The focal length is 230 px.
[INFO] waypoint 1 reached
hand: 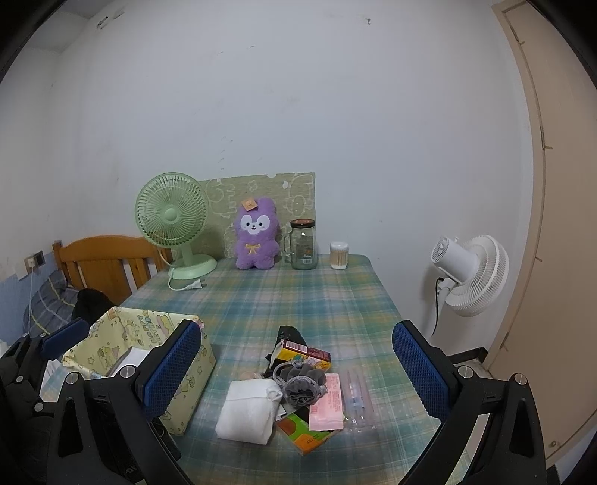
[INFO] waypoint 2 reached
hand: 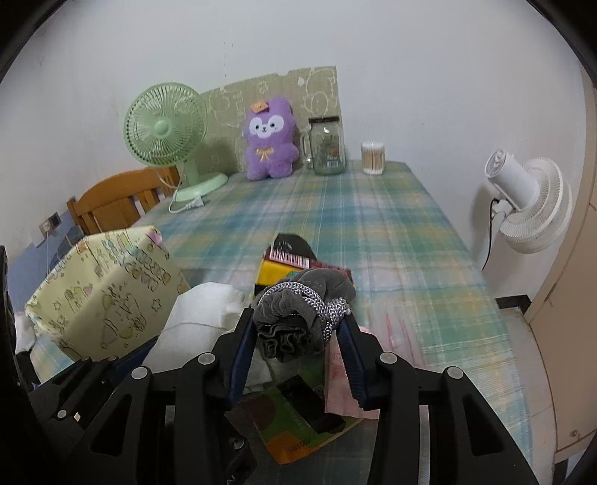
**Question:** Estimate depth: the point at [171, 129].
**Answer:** around 41 cm

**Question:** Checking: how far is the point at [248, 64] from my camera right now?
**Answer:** around 46 cm

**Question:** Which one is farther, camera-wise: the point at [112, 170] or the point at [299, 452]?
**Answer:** the point at [112, 170]

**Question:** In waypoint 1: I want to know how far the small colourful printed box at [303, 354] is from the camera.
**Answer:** around 29 cm

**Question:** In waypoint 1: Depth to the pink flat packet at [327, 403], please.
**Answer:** around 24 cm

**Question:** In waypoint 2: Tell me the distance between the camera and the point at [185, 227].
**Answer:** around 42 cm

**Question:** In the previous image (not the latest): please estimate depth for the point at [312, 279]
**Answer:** around 63 cm

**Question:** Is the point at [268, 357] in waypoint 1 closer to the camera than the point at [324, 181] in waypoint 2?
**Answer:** yes

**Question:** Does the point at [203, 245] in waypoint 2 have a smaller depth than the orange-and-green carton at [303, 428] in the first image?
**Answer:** no

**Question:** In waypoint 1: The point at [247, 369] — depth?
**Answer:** around 33 cm

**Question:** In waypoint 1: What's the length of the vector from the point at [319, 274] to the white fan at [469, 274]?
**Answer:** around 49 cm

